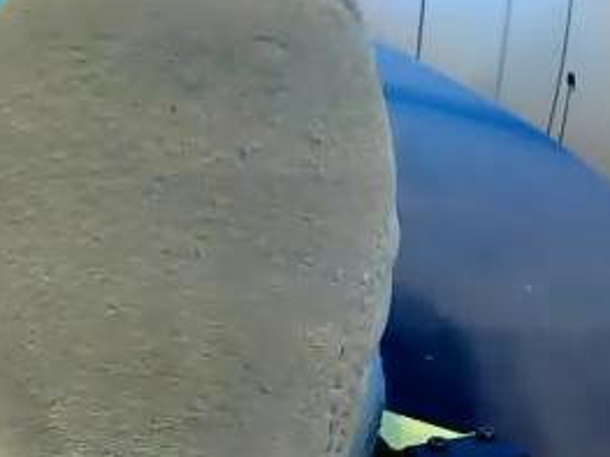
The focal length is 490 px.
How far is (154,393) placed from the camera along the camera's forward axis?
0.06m

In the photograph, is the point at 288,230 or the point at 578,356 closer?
the point at 288,230

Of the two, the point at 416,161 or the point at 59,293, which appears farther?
the point at 416,161

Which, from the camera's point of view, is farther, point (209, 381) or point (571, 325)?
point (571, 325)

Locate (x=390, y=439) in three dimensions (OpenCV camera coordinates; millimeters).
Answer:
(19, 42, 93)

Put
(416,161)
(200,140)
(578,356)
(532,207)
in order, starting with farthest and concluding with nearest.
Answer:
(416,161)
(532,207)
(578,356)
(200,140)

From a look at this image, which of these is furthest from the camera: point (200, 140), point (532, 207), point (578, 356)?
point (532, 207)

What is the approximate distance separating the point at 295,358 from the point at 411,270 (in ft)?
0.56

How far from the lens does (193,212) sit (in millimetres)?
59

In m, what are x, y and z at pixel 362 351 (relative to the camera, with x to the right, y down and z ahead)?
(0.009, 0.017, 0.069)

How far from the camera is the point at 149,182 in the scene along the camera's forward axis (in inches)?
2.27

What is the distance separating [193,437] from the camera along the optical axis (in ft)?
0.21

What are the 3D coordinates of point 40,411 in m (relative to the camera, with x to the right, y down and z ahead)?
(-0.037, 0.027, 0.060)

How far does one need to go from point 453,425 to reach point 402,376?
26 millimetres

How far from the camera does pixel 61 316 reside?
59 mm

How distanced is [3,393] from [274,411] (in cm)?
4.0

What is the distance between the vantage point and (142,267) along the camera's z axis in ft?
0.20

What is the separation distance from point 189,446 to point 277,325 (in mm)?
22

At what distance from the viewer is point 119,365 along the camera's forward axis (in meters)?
0.06

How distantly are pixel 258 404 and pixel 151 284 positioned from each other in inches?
0.89

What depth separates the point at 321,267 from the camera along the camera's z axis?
0.06m

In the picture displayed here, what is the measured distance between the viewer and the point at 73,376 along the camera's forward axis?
0.197 feet

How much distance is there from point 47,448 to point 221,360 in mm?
31
